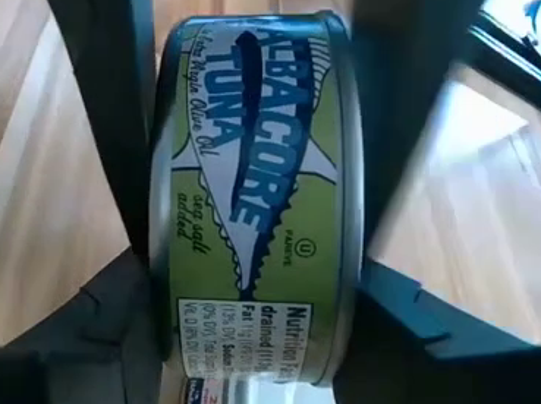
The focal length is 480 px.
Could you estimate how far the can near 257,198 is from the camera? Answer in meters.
about 0.075 meters
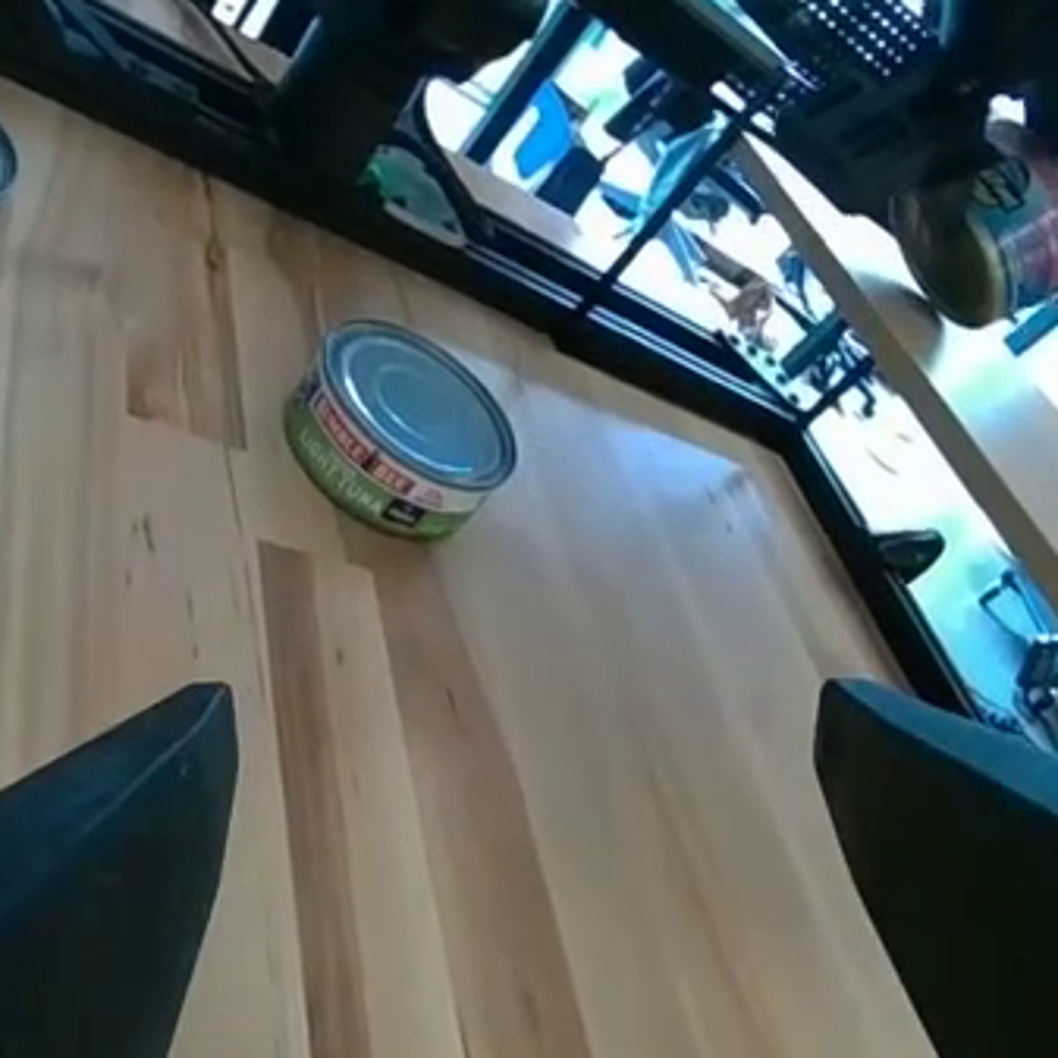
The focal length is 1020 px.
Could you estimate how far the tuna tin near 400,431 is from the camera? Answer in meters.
about 0.363 meters
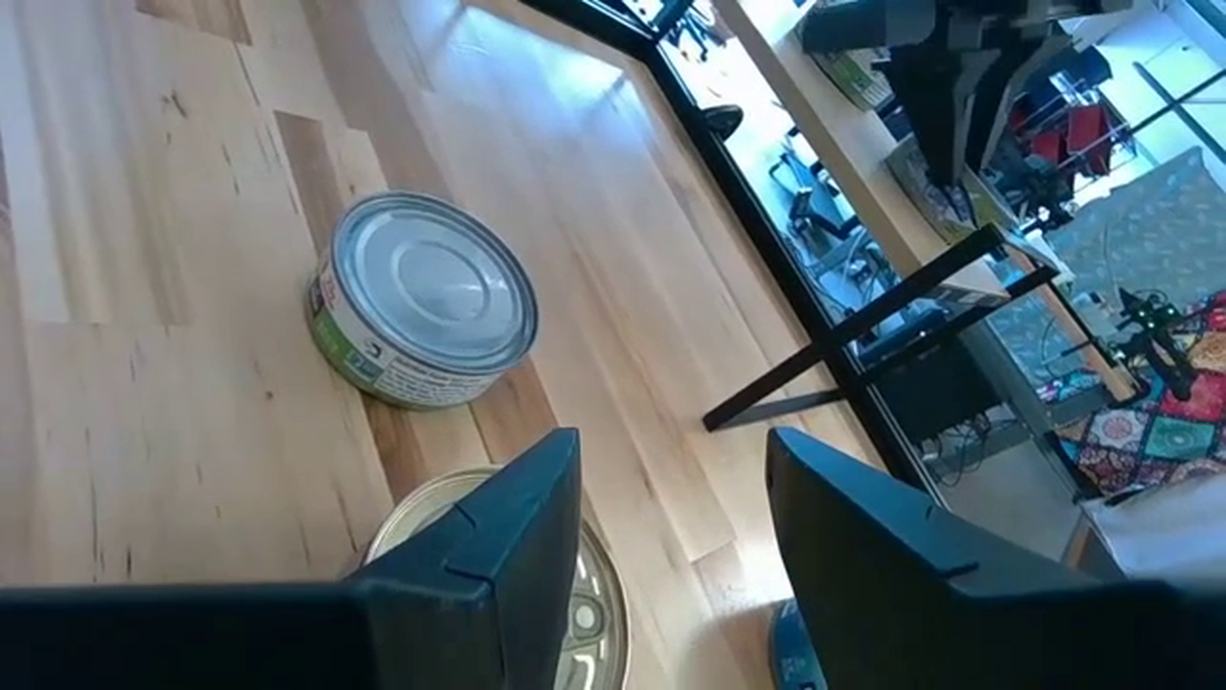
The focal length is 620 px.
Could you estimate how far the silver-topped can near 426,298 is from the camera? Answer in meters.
about 0.232 meters
